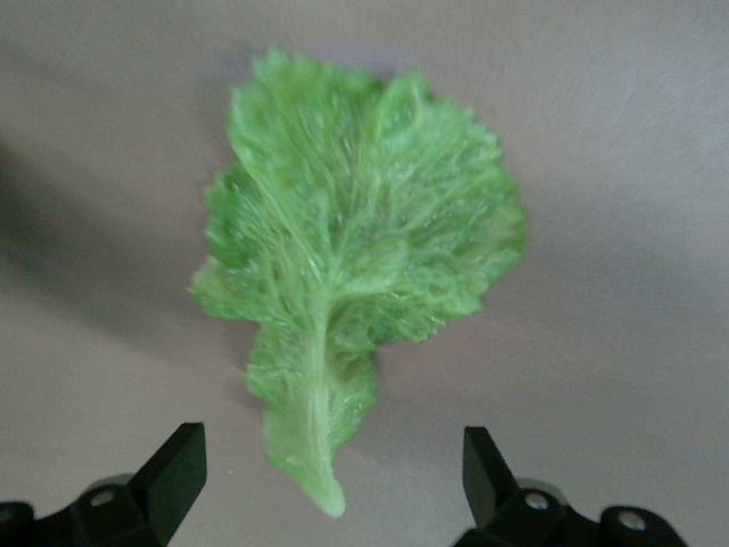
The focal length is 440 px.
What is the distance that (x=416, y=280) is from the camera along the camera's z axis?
160 mm

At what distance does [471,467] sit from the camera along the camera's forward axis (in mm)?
137

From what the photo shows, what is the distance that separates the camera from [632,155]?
0.515 ft

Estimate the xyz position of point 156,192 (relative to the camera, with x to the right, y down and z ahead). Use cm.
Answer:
(-8.3, -3.3, 17.3)

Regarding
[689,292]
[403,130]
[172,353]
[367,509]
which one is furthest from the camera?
[367,509]

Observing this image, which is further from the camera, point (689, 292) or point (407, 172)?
point (689, 292)

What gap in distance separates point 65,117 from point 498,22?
158 mm

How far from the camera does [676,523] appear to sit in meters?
0.236

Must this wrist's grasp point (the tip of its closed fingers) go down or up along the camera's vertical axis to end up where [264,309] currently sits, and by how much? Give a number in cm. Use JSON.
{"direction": "up", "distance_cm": 4.7}

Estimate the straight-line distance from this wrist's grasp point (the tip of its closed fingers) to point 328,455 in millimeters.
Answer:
16

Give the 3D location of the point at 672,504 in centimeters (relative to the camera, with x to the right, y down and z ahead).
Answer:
(16.1, 12.0, 23.0)

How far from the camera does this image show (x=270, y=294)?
16.9cm

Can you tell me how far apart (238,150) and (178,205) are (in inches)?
2.14

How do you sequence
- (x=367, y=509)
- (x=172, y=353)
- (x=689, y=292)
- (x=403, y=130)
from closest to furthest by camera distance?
(x=403, y=130) < (x=689, y=292) < (x=172, y=353) < (x=367, y=509)

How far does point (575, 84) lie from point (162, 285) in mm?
179

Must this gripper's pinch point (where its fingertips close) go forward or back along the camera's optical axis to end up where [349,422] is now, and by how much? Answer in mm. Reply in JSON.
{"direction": "forward", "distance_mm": 30}

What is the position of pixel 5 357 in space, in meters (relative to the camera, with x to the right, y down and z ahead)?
(-0.177, 0.040, 0.213)

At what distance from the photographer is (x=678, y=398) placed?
7.91 inches

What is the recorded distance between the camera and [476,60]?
0.483ft

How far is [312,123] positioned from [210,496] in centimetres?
21.5

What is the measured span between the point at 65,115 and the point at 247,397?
141mm

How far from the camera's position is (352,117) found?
5.74 inches

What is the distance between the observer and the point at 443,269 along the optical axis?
0.527ft

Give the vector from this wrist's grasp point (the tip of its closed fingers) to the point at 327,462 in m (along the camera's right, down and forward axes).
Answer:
(-0.005, 0.014, 0.010)

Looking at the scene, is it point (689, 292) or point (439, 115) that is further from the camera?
point (689, 292)
